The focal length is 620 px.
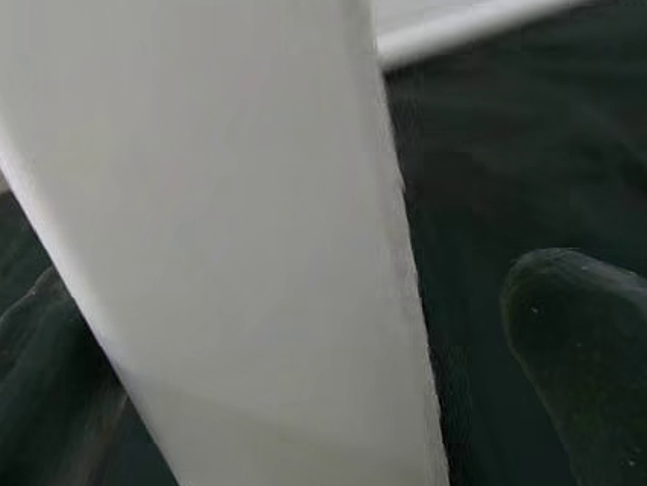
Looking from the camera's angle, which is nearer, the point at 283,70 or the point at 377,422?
the point at 283,70

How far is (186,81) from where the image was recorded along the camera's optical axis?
0.189 ft

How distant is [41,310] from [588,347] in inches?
2.61

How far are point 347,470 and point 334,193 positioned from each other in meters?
0.041

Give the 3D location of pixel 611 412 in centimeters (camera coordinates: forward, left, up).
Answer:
(7.5, -3.4, -2.0)

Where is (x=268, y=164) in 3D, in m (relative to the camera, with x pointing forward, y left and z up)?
(0.062, 0.006, 0.008)

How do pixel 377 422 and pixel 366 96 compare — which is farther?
pixel 377 422

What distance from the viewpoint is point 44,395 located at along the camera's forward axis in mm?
62

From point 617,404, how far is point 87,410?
0.061 meters

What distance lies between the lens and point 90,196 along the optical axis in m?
0.061

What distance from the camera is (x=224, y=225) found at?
0.064 meters

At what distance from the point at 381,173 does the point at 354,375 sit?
26 mm

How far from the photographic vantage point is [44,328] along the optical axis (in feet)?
0.219

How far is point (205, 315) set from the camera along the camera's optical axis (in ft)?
0.225

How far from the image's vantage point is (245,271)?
67 millimetres

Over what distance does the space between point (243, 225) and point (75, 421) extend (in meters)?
0.029

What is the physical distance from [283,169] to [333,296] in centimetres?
1.6

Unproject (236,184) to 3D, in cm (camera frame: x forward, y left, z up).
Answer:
(6.2, 0.9, 0.6)

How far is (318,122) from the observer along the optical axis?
0.199 feet

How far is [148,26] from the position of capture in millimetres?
55
